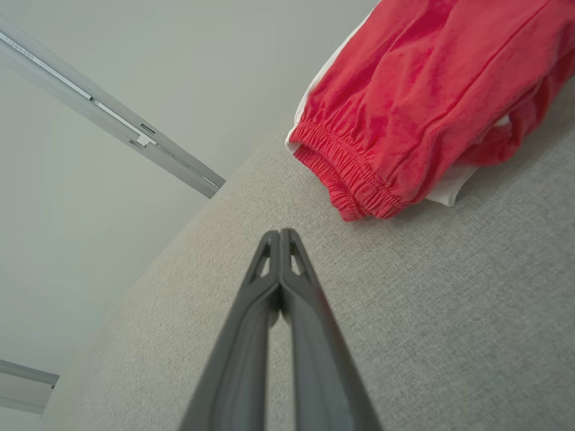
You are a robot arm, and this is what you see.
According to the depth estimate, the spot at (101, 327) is twenty-one inches from the camera.
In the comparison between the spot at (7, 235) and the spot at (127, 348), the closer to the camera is the spot at (127, 348).
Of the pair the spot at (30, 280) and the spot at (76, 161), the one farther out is the spot at (30, 280).
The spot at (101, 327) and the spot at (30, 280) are twenty inches apart.
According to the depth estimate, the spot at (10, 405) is forty-one inches from the camera.
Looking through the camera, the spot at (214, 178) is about thirty-two inches away.
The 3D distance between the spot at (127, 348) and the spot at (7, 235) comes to twenty-five inches.
